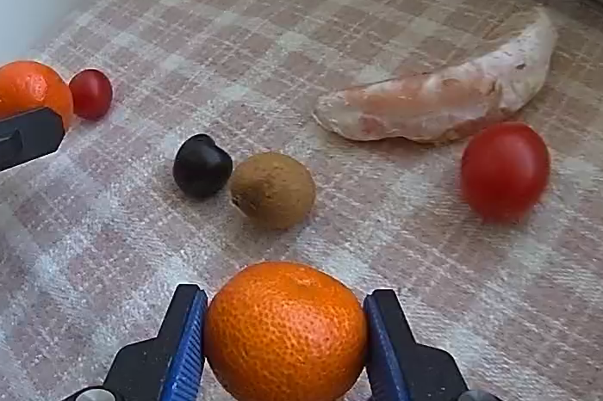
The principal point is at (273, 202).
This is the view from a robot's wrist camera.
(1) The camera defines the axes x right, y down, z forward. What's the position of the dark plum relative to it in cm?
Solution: (-3.1, -0.2, 20.6)
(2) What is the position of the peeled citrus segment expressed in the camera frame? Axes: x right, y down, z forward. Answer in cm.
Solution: (5.9, -2.4, 18.6)
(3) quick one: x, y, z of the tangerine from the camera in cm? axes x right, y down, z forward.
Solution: (0.2, 3.6, 10.2)
